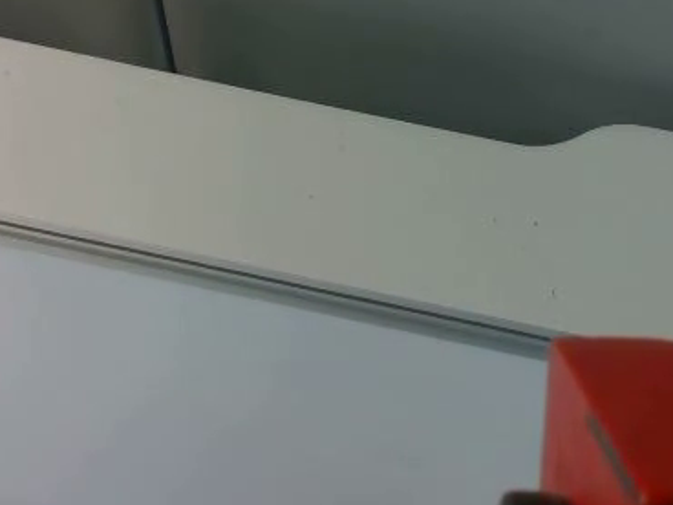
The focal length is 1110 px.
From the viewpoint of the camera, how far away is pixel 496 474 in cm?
47.4

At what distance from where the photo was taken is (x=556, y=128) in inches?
25.61

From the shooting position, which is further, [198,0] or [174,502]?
[198,0]

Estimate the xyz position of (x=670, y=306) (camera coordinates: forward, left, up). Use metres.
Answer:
(0.529, -0.160, -0.026)

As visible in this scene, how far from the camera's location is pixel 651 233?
21.78 inches

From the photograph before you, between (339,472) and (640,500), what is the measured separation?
402 mm

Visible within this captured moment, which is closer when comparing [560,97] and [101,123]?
[101,123]

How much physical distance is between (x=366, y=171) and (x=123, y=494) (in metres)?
0.206

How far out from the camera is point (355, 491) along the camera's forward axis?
1.538 feet

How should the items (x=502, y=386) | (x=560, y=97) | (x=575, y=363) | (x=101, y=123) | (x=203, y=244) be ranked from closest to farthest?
(x=575, y=363) < (x=502, y=386) < (x=203, y=244) < (x=101, y=123) < (x=560, y=97)

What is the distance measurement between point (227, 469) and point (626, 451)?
401mm

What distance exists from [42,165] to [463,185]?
0.700 ft

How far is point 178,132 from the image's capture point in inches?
23.05

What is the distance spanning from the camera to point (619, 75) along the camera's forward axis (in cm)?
60.2

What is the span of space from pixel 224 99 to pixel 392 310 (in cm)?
15.9

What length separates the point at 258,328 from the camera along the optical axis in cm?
51.4

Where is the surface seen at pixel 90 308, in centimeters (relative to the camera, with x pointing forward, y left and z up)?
(51.9, 11.3, -2.6)

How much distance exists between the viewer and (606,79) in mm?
608

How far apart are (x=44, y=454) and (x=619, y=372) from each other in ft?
1.335

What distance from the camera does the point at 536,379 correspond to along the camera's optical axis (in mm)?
500

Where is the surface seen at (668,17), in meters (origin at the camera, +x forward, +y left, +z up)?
(0.562, -0.167, 0.119)

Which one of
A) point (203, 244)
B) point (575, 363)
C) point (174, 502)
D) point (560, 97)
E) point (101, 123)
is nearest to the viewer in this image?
point (575, 363)
